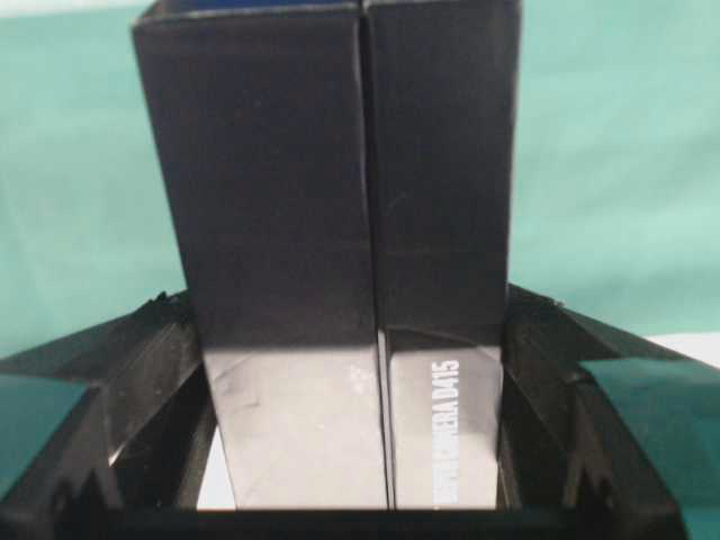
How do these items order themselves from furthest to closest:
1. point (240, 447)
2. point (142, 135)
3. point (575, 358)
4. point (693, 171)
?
point (693, 171) → point (142, 135) → point (240, 447) → point (575, 358)

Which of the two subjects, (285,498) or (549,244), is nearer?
(285,498)

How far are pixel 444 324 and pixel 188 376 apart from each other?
0.050 m

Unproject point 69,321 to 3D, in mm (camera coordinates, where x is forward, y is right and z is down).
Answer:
(496, -194, 39)

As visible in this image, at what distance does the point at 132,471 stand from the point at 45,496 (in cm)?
4.0

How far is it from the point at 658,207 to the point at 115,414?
0.479 m

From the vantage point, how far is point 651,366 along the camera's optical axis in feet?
0.328

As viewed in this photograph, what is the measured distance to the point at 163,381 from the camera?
0.119 m

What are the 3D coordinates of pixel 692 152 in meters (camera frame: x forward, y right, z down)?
(0.484, 0.232, -0.076)

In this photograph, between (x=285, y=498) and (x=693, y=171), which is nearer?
(x=285, y=498)

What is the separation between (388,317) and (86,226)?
37.9cm

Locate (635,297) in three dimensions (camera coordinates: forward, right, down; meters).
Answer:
(0.546, 0.218, 0.025)

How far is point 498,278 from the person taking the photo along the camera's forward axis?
0.399 feet

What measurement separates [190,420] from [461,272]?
0.059m

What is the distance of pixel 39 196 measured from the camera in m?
0.444

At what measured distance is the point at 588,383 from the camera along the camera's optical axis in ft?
0.317

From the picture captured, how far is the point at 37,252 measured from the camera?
0.465m

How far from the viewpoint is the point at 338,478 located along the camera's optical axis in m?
0.142

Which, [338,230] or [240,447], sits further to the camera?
[240,447]

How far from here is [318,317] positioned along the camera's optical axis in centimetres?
12.5

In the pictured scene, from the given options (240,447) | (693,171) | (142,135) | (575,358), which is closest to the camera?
(575,358)

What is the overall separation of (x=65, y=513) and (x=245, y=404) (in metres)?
0.048

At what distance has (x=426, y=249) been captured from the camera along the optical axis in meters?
0.119
